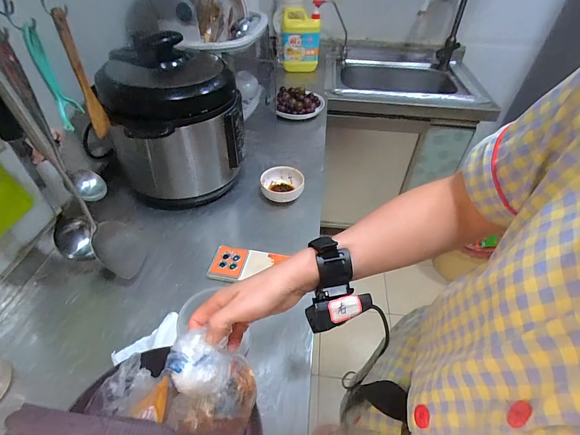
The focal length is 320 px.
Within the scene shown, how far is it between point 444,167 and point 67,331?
136.4 cm

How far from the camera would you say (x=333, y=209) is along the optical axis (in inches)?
59.16

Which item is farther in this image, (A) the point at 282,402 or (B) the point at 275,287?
(A) the point at 282,402

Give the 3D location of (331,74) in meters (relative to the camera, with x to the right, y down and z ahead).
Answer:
(0.182, -0.632, 1.420)

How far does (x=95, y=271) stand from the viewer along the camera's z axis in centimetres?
59.8

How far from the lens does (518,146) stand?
25.4cm

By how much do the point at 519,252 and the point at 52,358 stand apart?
0.63 m

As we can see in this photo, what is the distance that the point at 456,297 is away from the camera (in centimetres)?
25.5

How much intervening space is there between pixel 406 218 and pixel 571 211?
16.1cm

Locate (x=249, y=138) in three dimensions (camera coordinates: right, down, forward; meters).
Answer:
(-0.115, -0.222, 0.904)

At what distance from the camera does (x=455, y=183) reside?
326 mm

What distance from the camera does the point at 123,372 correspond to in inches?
14.04

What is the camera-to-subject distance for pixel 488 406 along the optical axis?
0.628 feet

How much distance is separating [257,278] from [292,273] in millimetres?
36

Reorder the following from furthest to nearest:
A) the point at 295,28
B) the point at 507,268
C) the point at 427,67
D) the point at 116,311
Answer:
the point at 427,67
the point at 295,28
the point at 116,311
the point at 507,268

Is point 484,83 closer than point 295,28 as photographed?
No

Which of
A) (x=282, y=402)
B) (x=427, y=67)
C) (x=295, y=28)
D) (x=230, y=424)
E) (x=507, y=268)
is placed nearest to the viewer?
(x=507, y=268)

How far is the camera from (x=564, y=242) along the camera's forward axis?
17.6 centimetres

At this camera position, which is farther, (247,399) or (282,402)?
(282,402)

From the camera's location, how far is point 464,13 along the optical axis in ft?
4.44

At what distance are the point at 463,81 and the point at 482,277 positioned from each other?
1613 millimetres

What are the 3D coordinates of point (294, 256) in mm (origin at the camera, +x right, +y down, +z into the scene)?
(5, 41, 335)

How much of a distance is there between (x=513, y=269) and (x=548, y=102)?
0.14 meters
